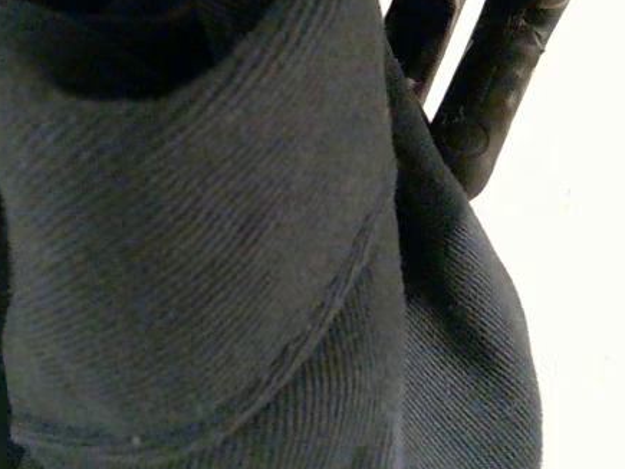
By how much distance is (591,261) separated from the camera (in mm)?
463

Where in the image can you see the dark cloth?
(197,251)

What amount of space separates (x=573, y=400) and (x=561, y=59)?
0.917ft

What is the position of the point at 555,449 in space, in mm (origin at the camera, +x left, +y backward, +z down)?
(-178, -439, 157)

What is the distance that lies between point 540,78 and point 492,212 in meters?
0.128

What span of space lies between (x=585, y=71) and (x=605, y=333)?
0.719 ft

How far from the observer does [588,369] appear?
44.9 centimetres

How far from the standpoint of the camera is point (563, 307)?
0.456m

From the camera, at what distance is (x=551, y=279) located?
0.460m

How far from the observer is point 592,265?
46.2cm

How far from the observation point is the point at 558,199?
0.470m

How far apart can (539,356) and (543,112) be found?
0.652ft

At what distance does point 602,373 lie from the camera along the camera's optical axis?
0.449 meters

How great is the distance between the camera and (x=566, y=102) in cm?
48.5

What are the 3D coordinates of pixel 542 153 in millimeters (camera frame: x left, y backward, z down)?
(-190, -476, -68)
